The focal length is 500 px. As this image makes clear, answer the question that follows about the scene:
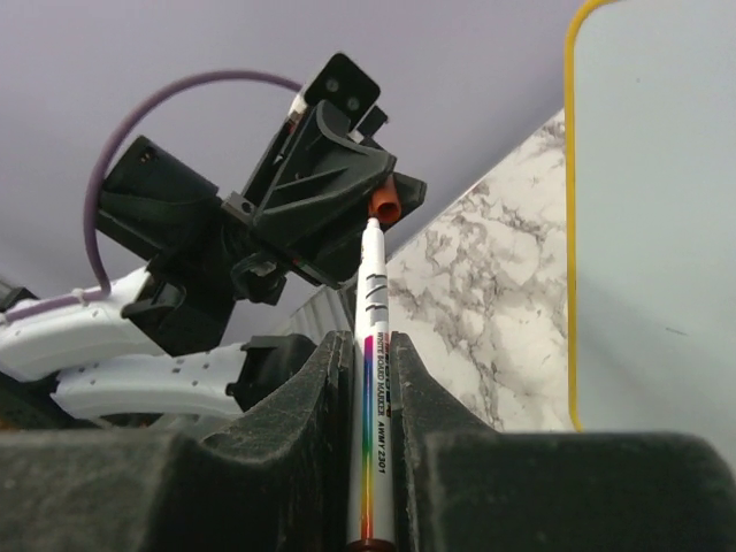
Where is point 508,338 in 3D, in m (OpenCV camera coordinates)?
(0.137, 0.061, 0.478)

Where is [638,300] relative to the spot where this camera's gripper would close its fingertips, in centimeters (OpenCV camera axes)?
(13.9, -0.7, 10.2)

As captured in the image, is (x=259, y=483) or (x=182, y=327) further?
(x=182, y=327)

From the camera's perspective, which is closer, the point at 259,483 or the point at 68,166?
the point at 259,483

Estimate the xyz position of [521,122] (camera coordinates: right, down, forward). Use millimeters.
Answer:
(225, -224, 719)

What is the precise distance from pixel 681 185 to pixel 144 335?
36.5 cm

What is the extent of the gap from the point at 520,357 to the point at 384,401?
37.1 cm

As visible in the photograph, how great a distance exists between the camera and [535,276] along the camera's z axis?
1.657ft

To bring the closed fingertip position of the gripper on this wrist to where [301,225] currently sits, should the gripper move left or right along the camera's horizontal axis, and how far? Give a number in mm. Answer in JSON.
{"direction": "left", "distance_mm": 33}

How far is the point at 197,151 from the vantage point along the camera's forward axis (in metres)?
0.64

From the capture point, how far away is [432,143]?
703 mm

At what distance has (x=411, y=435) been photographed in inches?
2.86

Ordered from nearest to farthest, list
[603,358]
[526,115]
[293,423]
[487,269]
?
1. [293,423]
2. [603,358]
3. [487,269]
4. [526,115]

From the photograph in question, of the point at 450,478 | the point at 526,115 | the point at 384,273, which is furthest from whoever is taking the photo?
the point at 526,115

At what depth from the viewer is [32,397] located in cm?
47.4

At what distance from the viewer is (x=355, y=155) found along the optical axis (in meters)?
0.24

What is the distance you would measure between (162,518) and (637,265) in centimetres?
26.9

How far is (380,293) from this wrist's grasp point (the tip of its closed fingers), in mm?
17

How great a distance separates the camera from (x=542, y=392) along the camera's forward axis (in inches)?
16.44

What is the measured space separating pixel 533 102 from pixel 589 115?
1.598ft

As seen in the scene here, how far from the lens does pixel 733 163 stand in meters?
0.20

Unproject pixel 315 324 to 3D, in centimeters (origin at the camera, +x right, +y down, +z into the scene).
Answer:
(-7.5, 7.1, 72.8)

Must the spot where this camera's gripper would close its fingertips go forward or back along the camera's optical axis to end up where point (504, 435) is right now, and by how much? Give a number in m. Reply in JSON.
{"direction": "back", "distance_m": 0.116}

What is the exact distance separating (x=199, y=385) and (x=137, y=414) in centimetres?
12.2

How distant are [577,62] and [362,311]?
0.666ft

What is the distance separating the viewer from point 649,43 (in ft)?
0.74

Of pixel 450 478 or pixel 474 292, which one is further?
pixel 474 292
